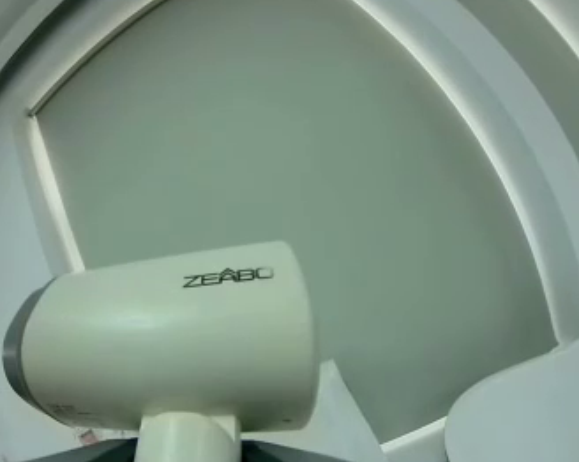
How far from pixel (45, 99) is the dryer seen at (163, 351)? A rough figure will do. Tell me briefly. Estimated: 172 cm.
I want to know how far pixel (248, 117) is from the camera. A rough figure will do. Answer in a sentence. It's about 94 cm away.
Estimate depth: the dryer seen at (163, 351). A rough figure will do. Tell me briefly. About 8 cm from the camera.
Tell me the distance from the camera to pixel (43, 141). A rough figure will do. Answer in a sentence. It's about 101 cm away.
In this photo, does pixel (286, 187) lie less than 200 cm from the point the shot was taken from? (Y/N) Y
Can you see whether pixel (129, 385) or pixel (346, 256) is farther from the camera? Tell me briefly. Pixel (346, 256), I'd say.
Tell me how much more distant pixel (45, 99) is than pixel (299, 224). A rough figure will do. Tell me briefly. 17 cm more distance.
